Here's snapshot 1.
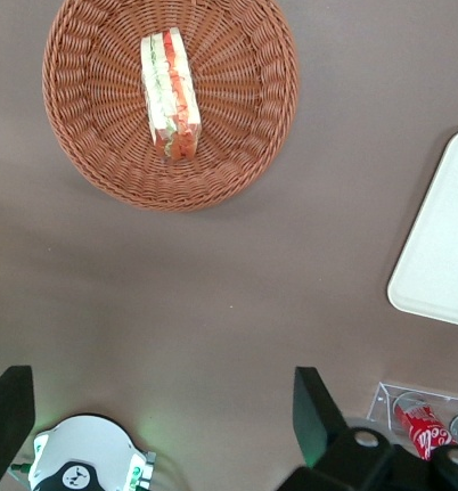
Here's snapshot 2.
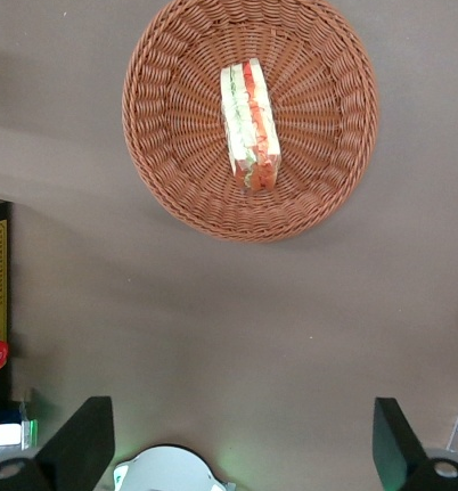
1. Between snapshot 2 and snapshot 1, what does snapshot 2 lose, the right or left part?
right
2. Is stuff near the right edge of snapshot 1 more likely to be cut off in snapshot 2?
yes
